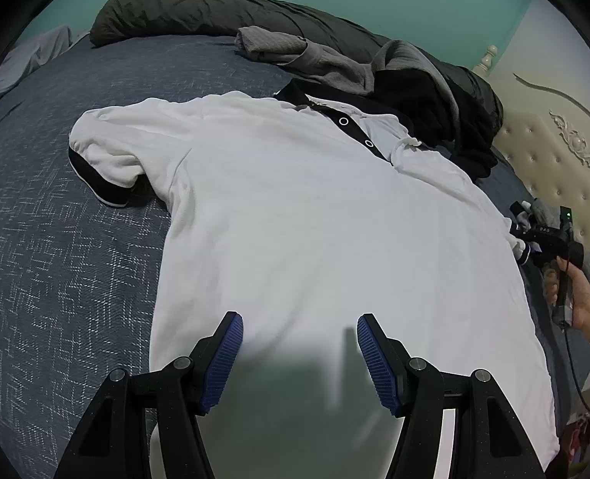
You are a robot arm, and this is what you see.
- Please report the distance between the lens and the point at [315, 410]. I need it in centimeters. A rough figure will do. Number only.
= 10
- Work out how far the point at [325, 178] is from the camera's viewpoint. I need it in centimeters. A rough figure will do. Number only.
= 19
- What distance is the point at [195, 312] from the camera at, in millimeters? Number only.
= 109
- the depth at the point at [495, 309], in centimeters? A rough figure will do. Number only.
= 18
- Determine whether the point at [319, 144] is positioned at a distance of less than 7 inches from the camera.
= nope
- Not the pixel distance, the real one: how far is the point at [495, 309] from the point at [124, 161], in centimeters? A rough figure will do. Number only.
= 35
